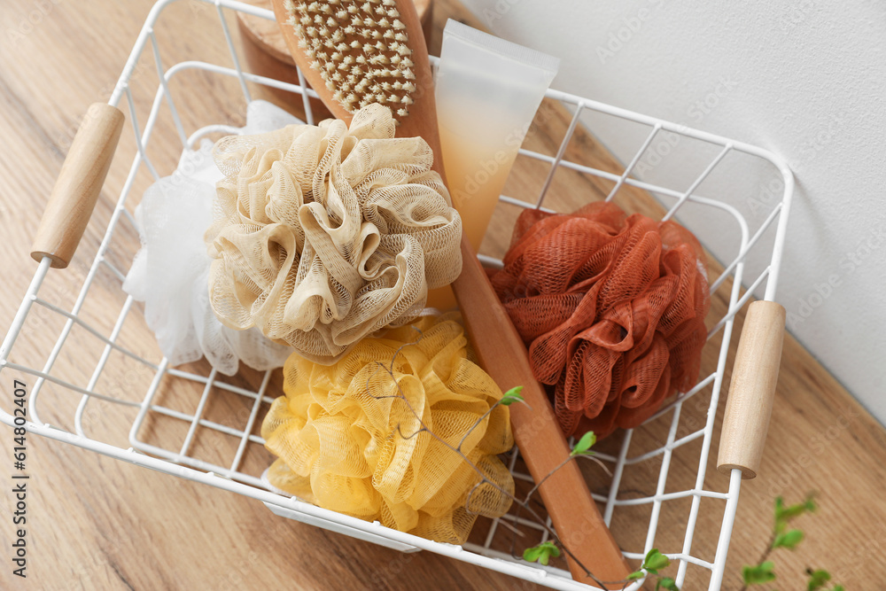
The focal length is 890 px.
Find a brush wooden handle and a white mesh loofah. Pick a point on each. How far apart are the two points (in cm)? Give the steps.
Brush wooden handle: at (538, 427), depth ~ 39.7 cm
White mesh loofah: at (190, 263), depth ~ 43.0 cm
Offset in the image plane ~ 18.1 cm
Depth offset = 43.0 - 39.7 = 3.3 cm
Total distance = sqrt(offset in the image plane**2 + depth offset**2) = sqrt(18.1**2 + 3.3**2) = 18.4 cm
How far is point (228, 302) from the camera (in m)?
0.378
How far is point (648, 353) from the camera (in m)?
0.402
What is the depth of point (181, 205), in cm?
42.4
